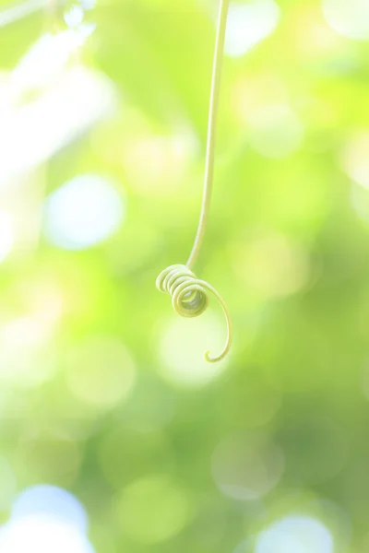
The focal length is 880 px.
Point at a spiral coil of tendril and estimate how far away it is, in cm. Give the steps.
Location: (192, 298)
Edges: (167, 267), (229, 349)
Apparent size = √((229 − 167)² + (349 − 267)²) = 103 px
Actual size ≈ 2.4 cm
Depth = focal length × actual size / apparent size = 880 × 2.4 / 103 = 20.5 cm
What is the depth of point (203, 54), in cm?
30.1
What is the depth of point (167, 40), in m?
0.302
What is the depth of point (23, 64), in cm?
29.7
